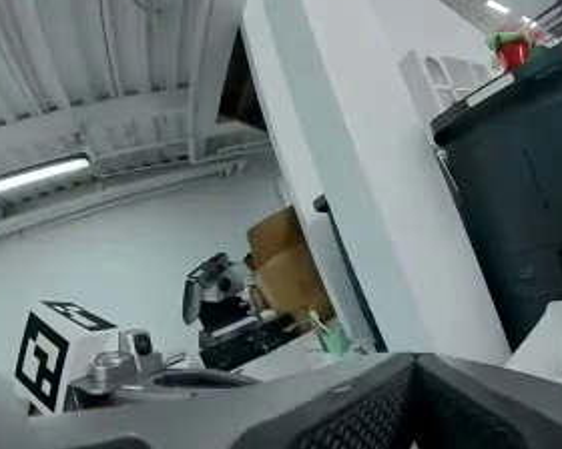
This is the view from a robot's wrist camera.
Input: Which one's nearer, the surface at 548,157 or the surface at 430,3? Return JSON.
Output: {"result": "surface at 548,157"}
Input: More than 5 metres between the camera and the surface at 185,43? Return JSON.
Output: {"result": false}
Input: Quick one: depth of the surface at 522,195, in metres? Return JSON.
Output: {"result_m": 0.6}
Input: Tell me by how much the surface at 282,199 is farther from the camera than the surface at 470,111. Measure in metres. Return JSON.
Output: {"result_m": 3.9}
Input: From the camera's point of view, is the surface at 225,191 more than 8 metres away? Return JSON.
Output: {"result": false}
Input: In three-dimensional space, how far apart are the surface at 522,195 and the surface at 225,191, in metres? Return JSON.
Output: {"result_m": 4.0}
